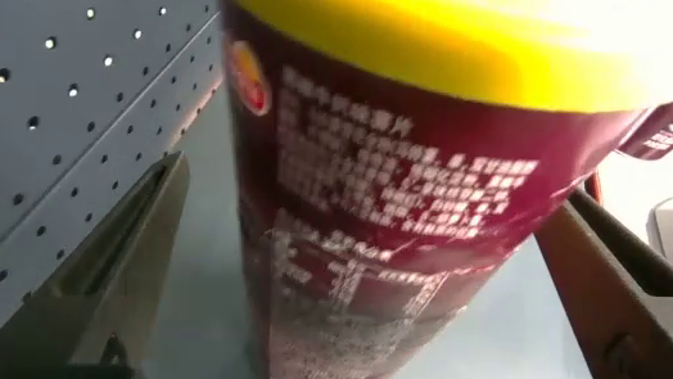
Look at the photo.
Measured from the camera, the farther of pixel x=73, y=238 and pixel x=175, y=188 is pixel x=73, y=238.
The z-distance from the camera to pixel x=201, y=84 is 30.7 cm.
Depth comparison of pixel x=45, y=247 and pixel x=662, y=328: the farther is pixel x=45, y=247.
The estimated depth of pixel x=227, y=324 from the camera is 21.7 cm.
From the viewpoint of this photo, pixel x=16, y=262 is 19.2 cm away.
Going straight from pixel x=201, y=84 to pixel x=45, y=247 covers 15.4 cm.
